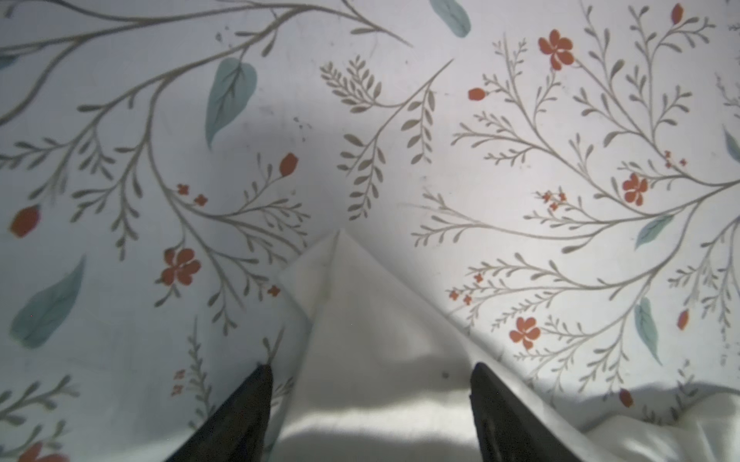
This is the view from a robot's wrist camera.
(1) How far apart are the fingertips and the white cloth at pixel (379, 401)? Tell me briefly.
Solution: The distance separating the white cloth at pixel (379, 401) from the fingertips is 17 millimeters.
